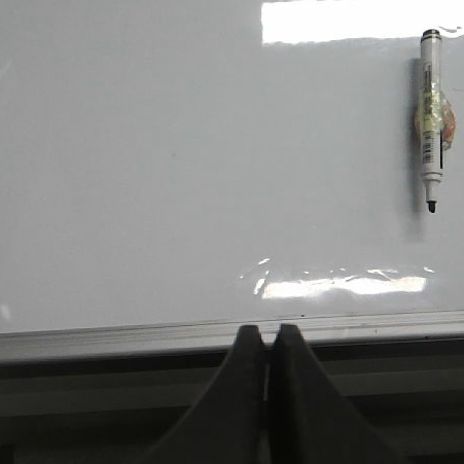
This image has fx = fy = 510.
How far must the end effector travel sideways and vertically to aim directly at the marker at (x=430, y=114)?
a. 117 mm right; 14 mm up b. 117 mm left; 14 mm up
a.
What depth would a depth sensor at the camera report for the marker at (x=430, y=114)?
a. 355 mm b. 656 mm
a.
